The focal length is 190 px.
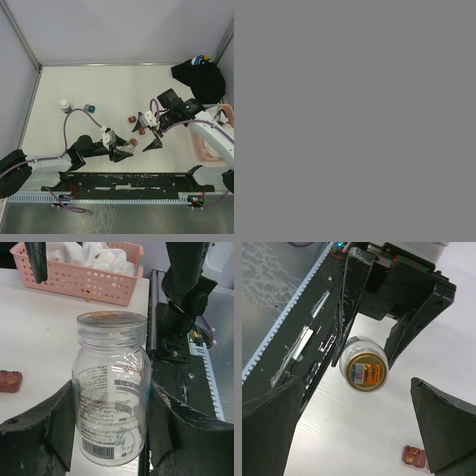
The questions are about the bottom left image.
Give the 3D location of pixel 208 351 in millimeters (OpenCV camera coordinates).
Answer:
(202, -18, 420)

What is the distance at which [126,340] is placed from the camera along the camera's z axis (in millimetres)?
94

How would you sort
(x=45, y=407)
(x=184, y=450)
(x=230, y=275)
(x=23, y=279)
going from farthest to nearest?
(x=230, y=275), (x=23, y=279), (x=45, y=407), (x=184, y=450)

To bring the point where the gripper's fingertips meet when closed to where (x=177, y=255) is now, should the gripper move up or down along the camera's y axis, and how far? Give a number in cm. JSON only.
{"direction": "up", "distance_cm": 8.7}

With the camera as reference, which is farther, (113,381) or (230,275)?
(230,275)

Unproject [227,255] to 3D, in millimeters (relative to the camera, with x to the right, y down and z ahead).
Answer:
(177, -166, 303)

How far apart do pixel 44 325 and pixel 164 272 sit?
1.539ft

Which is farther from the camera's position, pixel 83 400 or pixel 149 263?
pixel 149 263

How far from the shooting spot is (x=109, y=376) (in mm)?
98

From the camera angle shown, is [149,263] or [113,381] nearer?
[113,381]

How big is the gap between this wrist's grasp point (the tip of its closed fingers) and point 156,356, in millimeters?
249

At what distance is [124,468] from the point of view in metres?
0.25

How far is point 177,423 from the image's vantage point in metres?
0.07

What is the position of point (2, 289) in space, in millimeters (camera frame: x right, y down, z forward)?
(-273, -166, 446)

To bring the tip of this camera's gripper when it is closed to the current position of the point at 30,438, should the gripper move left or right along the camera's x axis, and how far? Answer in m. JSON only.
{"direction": "left", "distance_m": 0.024}

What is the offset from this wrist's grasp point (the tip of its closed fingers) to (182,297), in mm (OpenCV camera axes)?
(119, -128, 186)

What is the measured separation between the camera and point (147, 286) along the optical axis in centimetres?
57.3

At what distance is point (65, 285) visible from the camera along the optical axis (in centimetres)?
45.2

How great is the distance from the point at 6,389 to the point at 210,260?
0.37m

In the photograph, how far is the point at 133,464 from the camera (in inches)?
9.90

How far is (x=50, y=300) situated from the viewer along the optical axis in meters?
0.45

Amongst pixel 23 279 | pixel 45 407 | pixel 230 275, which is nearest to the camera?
pixel 45 407

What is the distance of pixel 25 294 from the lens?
1.470 feet

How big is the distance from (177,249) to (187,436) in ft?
0.38

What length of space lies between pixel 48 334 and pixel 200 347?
32.9 cm

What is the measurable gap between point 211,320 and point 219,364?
0.16m

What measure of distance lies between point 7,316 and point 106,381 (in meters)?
0.38
